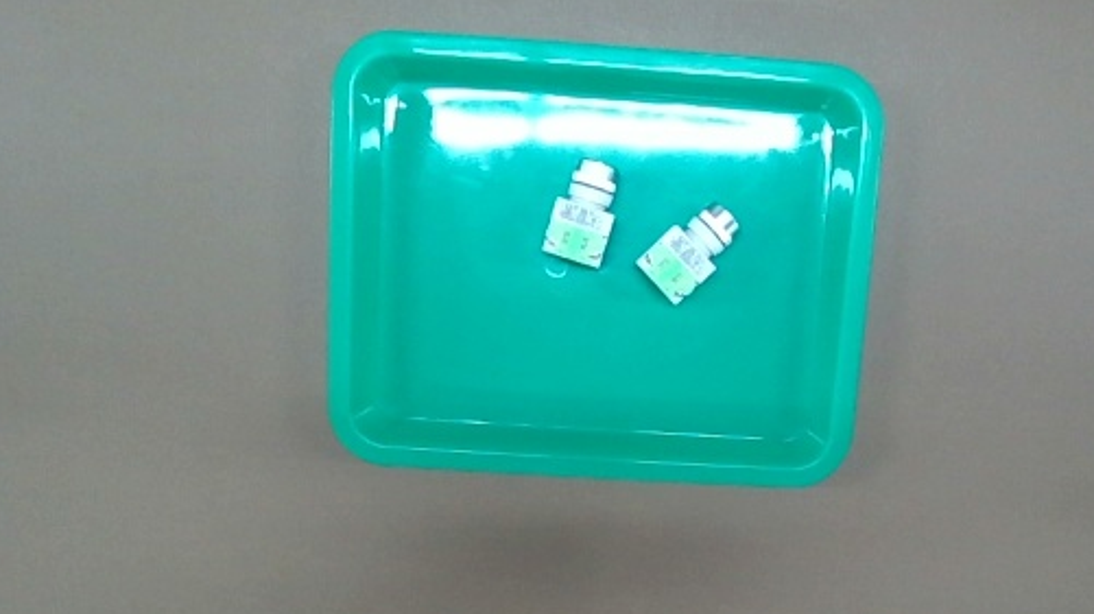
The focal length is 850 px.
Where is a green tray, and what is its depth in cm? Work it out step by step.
Location: (481, 352)
Edges: (333, 245), (867, 278)
Apparent size = sqrt((867 - 333)**2 + (278 - 245)**2) = 535 px
Physical size ~ 33.0 cm
Distance from the camera = focal length * physical size / apparent size = 850 * 33.0 / 535 = 52.4 cm
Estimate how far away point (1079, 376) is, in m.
0.572
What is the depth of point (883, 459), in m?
0.576
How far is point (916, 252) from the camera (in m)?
0.555
